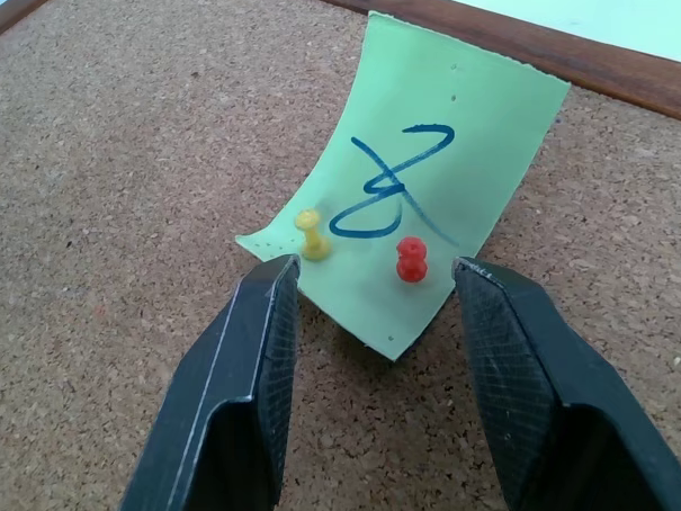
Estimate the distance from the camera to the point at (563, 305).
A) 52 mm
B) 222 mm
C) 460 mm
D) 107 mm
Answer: D
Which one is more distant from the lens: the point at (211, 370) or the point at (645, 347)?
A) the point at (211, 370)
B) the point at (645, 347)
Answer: B
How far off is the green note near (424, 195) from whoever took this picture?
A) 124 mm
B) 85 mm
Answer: A
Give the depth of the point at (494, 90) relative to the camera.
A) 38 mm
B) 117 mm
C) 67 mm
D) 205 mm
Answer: B
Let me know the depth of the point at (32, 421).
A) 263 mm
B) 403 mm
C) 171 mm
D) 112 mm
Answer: D
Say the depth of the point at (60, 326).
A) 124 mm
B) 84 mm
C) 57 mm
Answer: A
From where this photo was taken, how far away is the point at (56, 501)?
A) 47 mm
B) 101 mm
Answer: B
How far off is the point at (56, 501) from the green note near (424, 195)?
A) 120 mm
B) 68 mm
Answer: A
